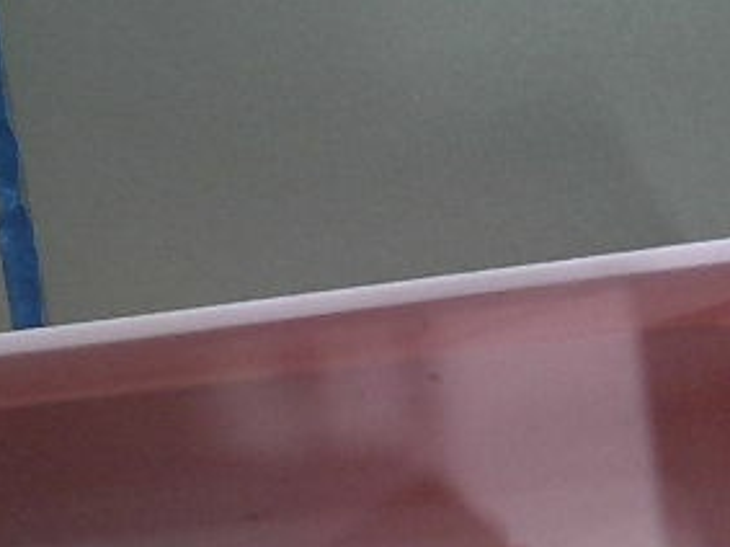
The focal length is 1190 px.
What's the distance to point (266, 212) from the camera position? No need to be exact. 32 cm.
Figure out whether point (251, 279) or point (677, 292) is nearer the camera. Point (677, 292).
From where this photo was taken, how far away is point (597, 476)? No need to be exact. 31 cm.
